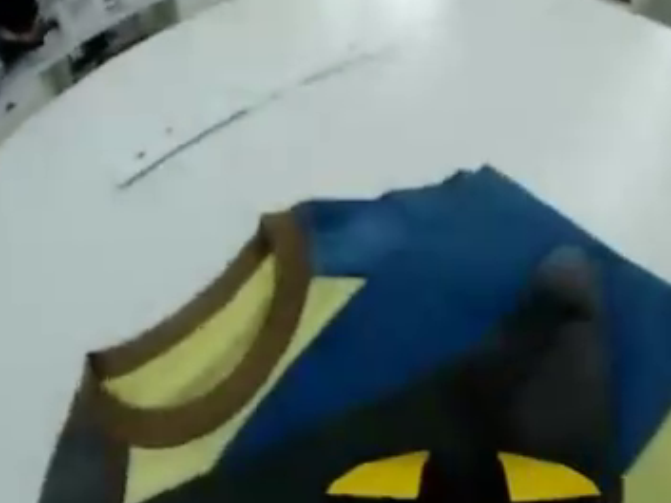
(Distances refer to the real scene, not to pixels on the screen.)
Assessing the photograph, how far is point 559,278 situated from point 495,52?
288 mm

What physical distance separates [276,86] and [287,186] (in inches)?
6.22

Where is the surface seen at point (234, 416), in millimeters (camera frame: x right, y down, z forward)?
(-43, 63, 148)

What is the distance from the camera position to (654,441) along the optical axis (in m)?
0.099

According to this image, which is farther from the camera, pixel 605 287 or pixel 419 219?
pixel 419 219

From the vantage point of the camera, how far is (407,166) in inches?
9.10

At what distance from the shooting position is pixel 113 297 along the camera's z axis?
216 mm

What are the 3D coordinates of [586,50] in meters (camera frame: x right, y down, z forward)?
(0.245, -0.225, 0.329)

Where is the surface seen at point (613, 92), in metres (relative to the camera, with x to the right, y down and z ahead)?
(0.223, -0.145, 0.264)

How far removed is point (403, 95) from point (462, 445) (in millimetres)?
254

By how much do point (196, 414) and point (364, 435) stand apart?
7.3 cm

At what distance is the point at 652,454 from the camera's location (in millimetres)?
96

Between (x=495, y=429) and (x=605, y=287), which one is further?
(x=605, y=287)

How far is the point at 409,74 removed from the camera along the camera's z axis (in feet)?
1.041

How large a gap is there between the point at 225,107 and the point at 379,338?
0.277 m

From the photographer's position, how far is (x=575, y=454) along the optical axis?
104mm

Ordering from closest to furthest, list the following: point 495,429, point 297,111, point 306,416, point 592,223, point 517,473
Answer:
1. point 517,473
2. point 495,429
3. point 306,416
4. point 592,223
5. point 297,111

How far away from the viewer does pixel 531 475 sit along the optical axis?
80 millimetres

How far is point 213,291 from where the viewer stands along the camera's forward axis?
194 millimetres

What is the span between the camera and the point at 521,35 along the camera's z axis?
1.196 ft

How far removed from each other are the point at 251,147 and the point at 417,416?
0.221 metres

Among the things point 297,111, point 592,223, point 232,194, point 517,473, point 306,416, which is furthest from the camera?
point 297,111

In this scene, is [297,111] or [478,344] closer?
[478,344]
